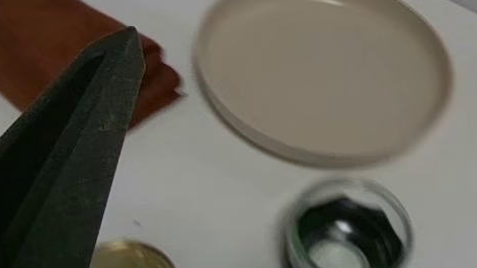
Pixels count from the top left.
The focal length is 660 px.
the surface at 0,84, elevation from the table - 21 mm
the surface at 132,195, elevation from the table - 0 mm
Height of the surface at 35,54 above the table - 35 mm
